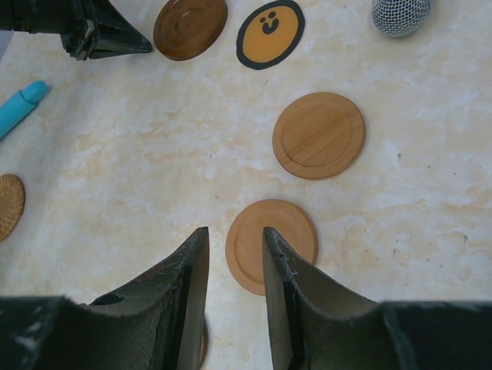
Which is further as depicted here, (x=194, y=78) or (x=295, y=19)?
(x=194, y=78)

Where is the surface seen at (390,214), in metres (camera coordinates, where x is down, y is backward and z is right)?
(0.025, -0.284, 0.123)

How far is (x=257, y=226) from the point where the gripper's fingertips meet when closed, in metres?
0.177

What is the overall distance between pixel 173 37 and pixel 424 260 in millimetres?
394

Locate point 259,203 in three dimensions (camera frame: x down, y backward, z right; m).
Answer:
(0.018, -0.330, 0.013)

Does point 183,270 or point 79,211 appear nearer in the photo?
point 183,270

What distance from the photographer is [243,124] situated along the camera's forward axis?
36.9 centimetres

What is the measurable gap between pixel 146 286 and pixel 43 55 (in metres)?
0.643

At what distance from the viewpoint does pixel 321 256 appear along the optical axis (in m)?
0.298

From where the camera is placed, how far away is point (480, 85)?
28.3 cm

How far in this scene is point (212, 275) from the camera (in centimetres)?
33.5

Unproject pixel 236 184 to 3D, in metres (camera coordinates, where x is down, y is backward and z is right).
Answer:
(0.000, -0.352, -0.010)

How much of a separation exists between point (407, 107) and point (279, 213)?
0.499 feet

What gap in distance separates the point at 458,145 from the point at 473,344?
0.296 meters

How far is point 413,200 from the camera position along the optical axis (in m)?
0.280

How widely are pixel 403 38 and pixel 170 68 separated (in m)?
0.278

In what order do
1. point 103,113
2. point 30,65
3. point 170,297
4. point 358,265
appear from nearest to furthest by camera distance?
point 170,297 → point 358,265 → point 103,113 → point 30,65

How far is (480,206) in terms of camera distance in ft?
0.850

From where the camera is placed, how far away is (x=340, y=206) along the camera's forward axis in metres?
0.302

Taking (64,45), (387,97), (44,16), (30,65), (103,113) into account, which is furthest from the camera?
(30,65)

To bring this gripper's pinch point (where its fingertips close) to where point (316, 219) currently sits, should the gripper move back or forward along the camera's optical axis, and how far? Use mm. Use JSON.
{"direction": "forward", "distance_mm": 160}

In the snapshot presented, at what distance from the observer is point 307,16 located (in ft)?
1.227

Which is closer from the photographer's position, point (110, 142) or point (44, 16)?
point (44, 16)

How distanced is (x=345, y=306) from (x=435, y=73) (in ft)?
1.004

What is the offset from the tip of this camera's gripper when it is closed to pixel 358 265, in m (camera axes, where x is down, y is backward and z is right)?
(0.047, -0.134, 0.101)

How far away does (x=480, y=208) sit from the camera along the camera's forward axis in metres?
0.258

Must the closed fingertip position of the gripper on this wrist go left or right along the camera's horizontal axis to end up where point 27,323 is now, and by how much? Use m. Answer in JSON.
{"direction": "left", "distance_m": 0.016}
